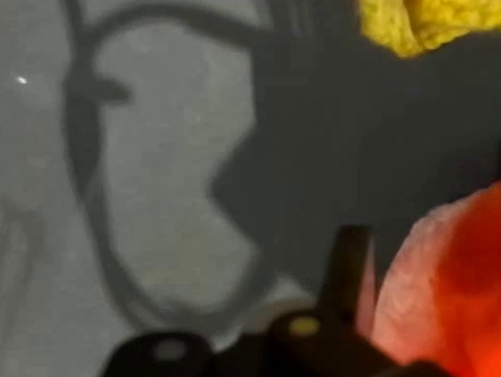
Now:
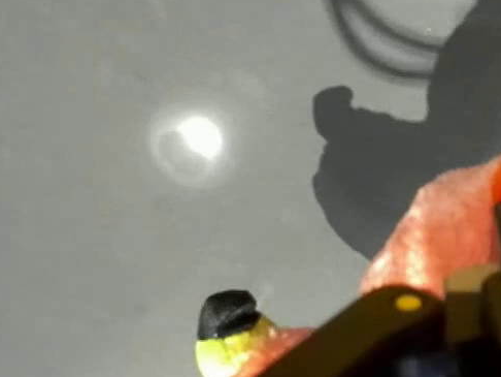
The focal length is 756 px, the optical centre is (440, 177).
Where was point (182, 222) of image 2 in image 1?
out of view
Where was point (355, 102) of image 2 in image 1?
out of view
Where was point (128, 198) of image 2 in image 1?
out of view
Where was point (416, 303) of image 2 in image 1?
on the gripper
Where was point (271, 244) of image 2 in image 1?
out of view
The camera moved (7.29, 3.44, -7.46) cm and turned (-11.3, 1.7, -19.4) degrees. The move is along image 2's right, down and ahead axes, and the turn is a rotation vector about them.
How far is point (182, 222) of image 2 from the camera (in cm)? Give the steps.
Match in image 1: out of view, so can't triangulate
Depth by eye ~ 39.5 cm
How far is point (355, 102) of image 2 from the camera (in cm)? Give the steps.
Match in image 1: out of view, so can't triangulate
Depth by eye ~ 33.5 cm
